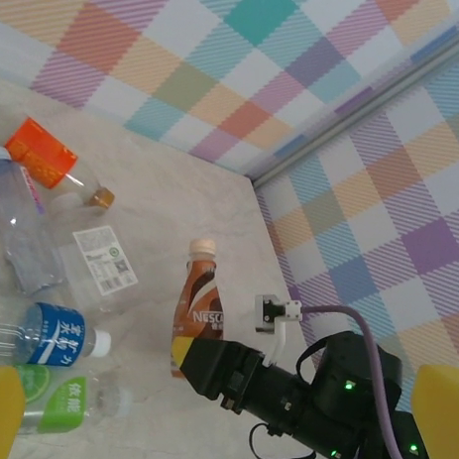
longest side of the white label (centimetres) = 8.3
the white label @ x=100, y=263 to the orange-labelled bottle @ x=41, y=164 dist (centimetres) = 14.4
